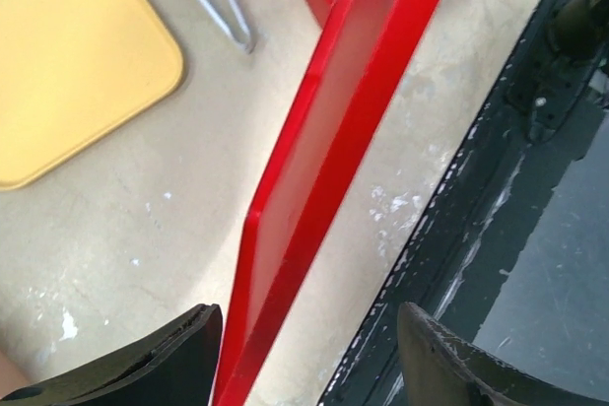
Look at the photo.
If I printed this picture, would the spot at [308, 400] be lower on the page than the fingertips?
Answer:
Yes.
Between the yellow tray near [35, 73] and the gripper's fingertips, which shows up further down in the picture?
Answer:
The gripper's fingertips are further down in the picture.
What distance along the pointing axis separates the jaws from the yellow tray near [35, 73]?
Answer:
The yellow tray is 29.8 centimetres ahead.
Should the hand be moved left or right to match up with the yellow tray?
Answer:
It's left for the yellow tray.
